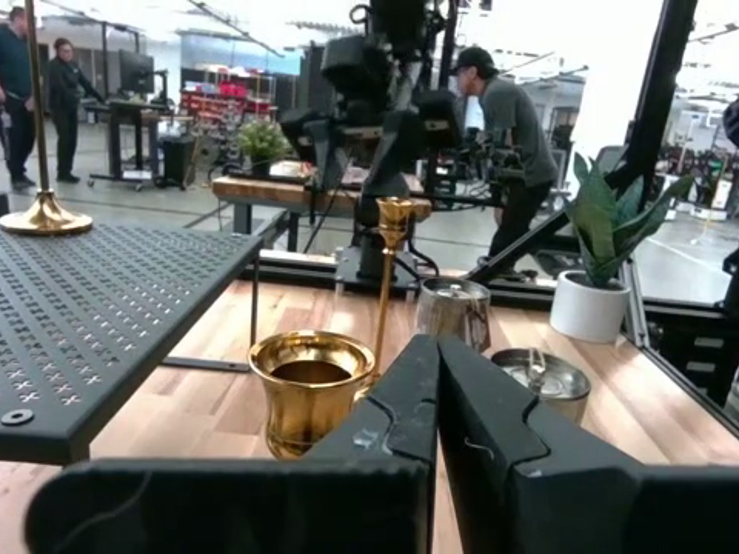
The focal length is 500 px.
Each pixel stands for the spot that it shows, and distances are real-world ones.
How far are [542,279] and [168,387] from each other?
25.47 inches

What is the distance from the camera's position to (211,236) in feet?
1.513

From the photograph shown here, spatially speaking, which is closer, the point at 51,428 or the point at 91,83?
the point at 51,428

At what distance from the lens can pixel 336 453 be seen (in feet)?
0.198

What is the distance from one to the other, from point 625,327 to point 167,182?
13.592 feet

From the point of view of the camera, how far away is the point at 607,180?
711 mm

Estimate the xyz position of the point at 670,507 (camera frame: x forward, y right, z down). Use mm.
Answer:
(35, 22, 17)

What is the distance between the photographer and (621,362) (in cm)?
62.4

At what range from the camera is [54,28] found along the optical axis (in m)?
3.852

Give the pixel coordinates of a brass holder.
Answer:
(310,383)

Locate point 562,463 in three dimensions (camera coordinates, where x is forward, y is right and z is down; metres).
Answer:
(0.056, 0.022, 0.022)

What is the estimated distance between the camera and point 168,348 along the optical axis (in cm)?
27.2

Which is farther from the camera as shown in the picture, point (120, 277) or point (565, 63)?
point (565, 63)

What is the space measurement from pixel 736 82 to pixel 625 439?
3900 mm

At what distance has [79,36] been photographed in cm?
388.7

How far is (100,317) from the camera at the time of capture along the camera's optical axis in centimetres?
27.7

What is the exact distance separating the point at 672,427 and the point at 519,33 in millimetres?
3757
